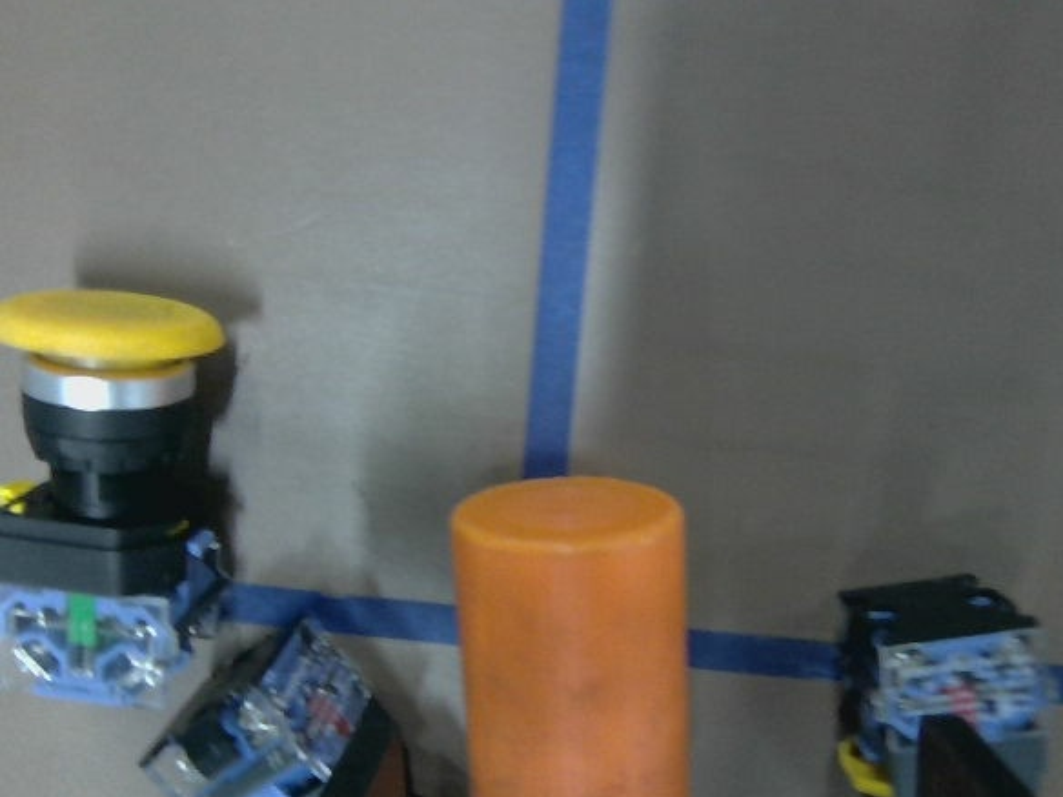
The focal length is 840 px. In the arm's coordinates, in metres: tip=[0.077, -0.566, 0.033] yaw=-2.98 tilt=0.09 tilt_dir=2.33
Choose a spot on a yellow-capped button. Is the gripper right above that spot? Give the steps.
Yellow-capped button: at (86, 328)
Spot straight below the gripper: (652, 739)
Offset right in the image ≈ -0.099 m
Offset up in the image ≈ 0.080 m
Image right, in the arm's axes = (cos(yaw), sin(yaw)) = (cos(-2.98), sin(-2.98)) = (-0.987, -0.161)
Image up, in the arm's axes = (-sin(yaw), cos(yaw)) = (0.161, -0.987)
Move = offset right × image right + offset up × image up = -0.099 × (-0.987, -0.161) + 0.080 × (0.161, -0.987) = (0.111, -0.063) m
Goal = tip + move = (0.077, -0.566) + (0.111, -0.063) = (0.188, -0.629) m
Length of the move = √(0.111² + (-0.063)²) = 0.128 m
Lined up (within 0.02 m)? 0.128 ≥ 0.02, so no
